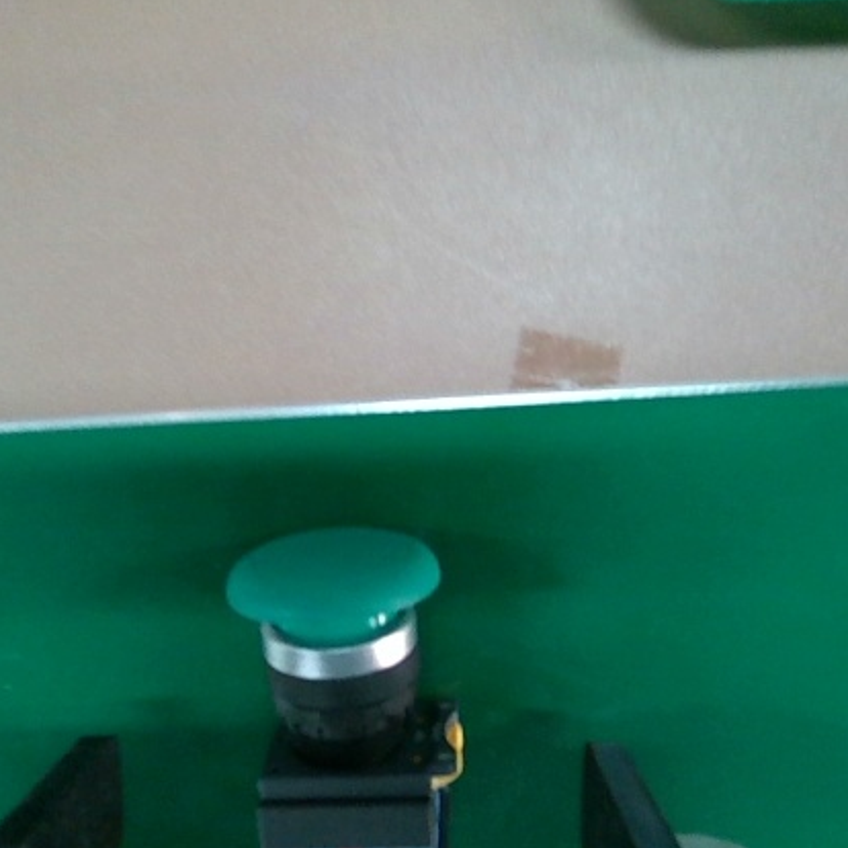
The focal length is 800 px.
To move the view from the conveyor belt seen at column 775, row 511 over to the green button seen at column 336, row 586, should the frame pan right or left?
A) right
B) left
B
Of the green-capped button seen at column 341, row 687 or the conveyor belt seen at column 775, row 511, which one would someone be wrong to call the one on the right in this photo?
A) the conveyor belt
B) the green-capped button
B
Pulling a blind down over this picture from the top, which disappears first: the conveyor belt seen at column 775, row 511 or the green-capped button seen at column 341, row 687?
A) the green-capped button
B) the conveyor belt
B
